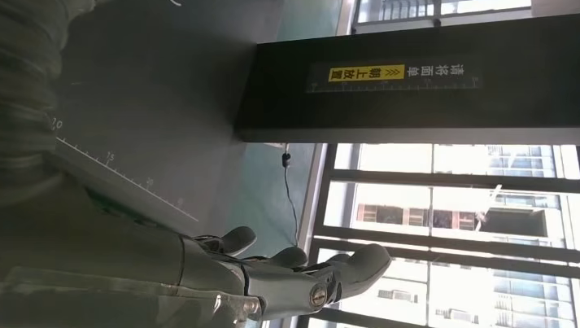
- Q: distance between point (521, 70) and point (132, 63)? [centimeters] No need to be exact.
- 40 centimeters
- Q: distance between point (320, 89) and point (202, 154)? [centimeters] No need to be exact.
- 17 centimeters
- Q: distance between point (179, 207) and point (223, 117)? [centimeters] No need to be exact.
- 13 centimeters
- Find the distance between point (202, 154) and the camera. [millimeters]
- 412 millimeters
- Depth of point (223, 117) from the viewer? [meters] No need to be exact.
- 0.45 meters
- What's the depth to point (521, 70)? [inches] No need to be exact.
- 15 inches
